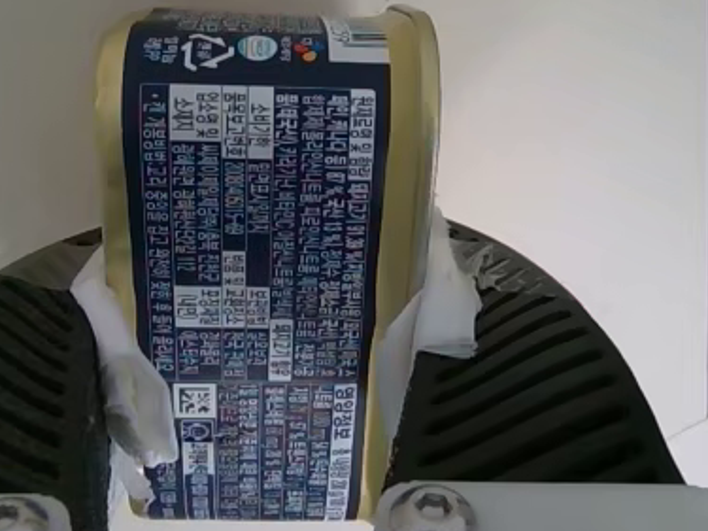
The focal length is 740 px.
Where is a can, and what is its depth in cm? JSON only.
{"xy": [267, 138], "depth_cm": 10.5}
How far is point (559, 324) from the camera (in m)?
0.096
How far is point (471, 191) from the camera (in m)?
0.190
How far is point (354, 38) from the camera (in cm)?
10.6
